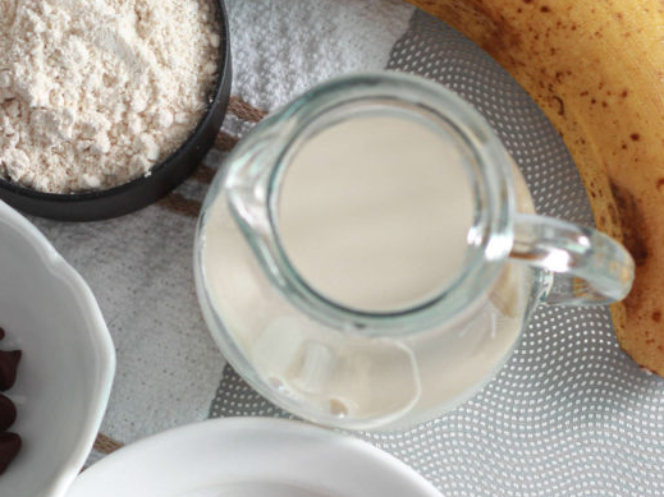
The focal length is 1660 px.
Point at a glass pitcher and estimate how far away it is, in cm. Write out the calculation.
Position in the image: (380, 253)
Opposite edges: (196, 257), (623, 249)
Apparent size = √((623 − 196)² + (257 − 249)²) = 427 px
Physical size ≈ 9.4 cm
Distance = focal length × physical size / apparent size = 1660 × 9.4 / 427 = 36.5 cm
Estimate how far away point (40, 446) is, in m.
0.467
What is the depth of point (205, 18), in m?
0.456
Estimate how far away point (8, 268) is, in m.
0.472
